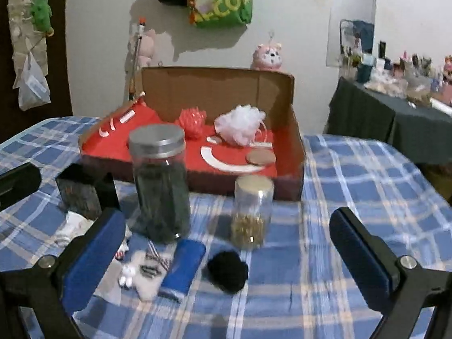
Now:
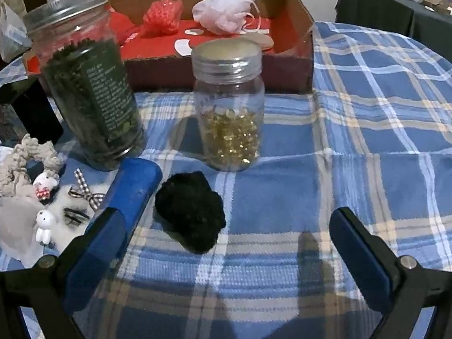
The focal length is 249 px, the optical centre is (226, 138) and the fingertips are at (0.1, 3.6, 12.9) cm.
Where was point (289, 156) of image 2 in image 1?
[284, 243]
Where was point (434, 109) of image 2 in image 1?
[391, 206]
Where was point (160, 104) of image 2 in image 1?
[199, 204]
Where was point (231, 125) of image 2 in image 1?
[251, 224]
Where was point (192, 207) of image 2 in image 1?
[234, 270]
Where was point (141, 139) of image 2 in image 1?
[189, 226]
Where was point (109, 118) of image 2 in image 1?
[178, 214]
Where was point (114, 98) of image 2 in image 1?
[183, 203]
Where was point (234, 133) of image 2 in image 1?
[253, 229]
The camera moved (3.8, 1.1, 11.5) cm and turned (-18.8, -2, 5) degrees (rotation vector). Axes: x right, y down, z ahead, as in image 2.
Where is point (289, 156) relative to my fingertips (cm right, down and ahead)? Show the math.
Match in image 1: (284, 243)
Lens distortion: too large to triangulate
Estimated depth ≈ 17.1 cm
Right of the camera ≈ 4.5 cm
Down from the camera ≈ 1.3 cm
From the fingertips = (right, down, depth) − fingertips = (4.5, 1.3, 17.1) − (0.1, 3.6, 12.9) = (4.4, -2.3, 4.2) cm
Would closing now pinch that exact spot? no
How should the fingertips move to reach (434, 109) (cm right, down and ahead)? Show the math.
Match in image 1: (391, 206)
Lens distortion: too large to triangulate
Estimated depth ≈ 20.6 cm
Right of the camera ≈ 23.5 cm
Down from the camera ≈ -3.3 cm
From the fingertips = (right, down, depth) − fingertips = (23.5, -3.3, 20.6) − (0.1, 3.6, 12.9) = (23.4, -6.9, 7.7) cm
Would closing now pinch that exact spot? no
